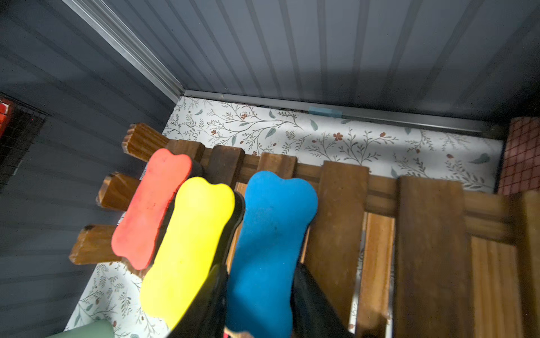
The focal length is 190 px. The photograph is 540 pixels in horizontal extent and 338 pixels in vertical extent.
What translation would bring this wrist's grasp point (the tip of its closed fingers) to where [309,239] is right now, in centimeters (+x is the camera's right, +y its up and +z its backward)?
(2.5, 1.4, -0.6)

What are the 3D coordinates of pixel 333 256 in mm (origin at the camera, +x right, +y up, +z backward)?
(36, -43, -95)

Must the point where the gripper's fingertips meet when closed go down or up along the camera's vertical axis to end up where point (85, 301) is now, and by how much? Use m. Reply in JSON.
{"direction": "down", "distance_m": 0.272}

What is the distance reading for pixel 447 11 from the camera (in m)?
0.220

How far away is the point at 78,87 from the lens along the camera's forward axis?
43.6cm

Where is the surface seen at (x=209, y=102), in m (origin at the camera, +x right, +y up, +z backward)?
(-0.151, 0.172, -0.556)

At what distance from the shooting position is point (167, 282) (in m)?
0.100

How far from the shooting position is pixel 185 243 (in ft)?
0.344

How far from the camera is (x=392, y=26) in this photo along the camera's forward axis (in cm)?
25.4

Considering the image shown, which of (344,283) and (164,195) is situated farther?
(164,195)

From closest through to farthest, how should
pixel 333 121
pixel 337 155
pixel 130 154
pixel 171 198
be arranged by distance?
1. pixel 171 198
2. pixel 130 154
3. pixel 337 155
4. pixel 333 121

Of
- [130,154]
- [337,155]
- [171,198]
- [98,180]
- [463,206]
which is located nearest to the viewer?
[463,206]

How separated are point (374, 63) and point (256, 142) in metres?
0.270

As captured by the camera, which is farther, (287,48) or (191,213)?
(287,48)

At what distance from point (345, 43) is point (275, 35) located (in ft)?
0.384

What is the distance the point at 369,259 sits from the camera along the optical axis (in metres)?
0.188

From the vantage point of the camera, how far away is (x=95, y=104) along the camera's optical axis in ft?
1.541

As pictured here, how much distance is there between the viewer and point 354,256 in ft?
0.305

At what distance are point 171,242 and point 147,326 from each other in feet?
1.485

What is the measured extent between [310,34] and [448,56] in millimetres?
194

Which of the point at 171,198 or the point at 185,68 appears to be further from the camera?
the point at 185,68

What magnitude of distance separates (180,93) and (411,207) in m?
0.694

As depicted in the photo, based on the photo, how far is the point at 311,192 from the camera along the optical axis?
0.094m

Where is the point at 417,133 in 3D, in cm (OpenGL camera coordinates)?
(28.7, 5.6, -34.7)

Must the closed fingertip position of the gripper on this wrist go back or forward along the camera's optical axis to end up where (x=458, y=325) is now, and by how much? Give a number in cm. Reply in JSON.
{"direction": "back", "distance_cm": 2.1}

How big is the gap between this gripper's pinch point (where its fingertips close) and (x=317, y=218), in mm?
39

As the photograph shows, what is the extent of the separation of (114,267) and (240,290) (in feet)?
1.906
